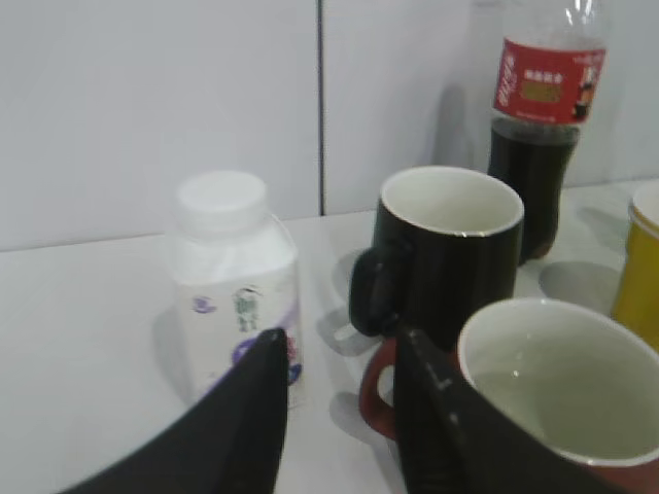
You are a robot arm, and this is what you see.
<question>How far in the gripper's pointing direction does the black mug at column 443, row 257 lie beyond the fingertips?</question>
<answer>Around 0.146 m forward.</answer>
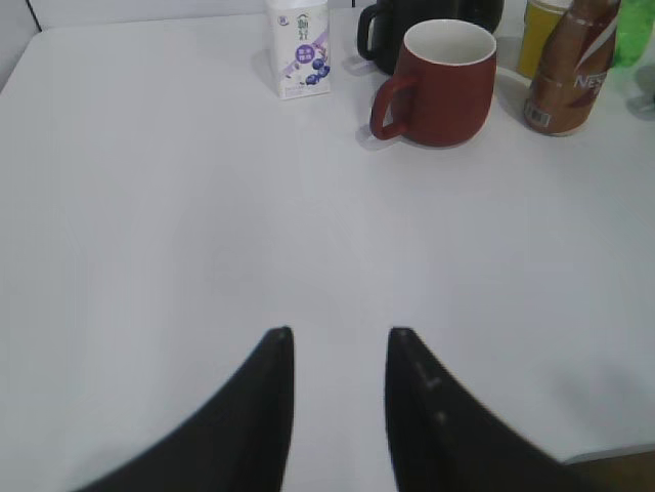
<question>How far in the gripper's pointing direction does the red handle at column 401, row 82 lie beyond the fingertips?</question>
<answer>Around 0.332 m forward.</answer>
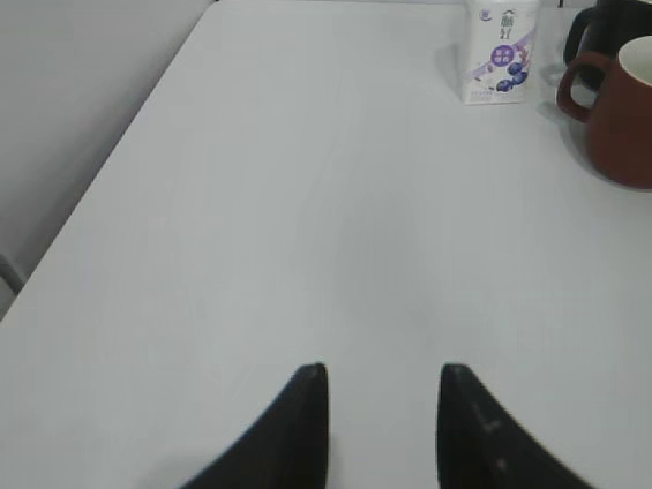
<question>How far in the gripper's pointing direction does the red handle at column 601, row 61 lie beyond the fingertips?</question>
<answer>Around 0.358 m forward.</answer>
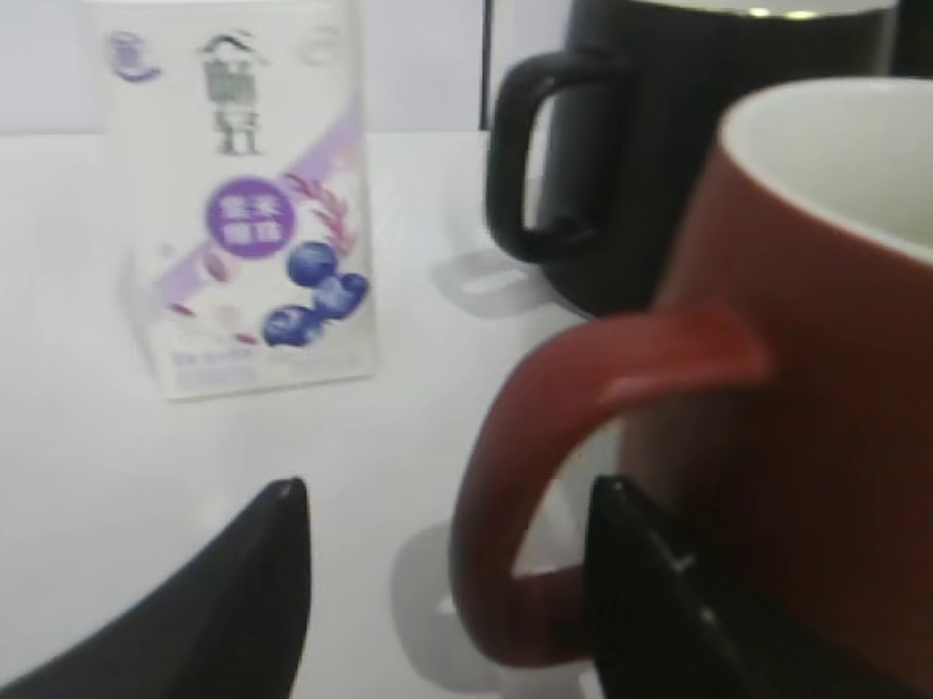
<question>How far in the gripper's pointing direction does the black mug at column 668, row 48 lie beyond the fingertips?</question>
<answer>Around 0.098 m forward.</answer>
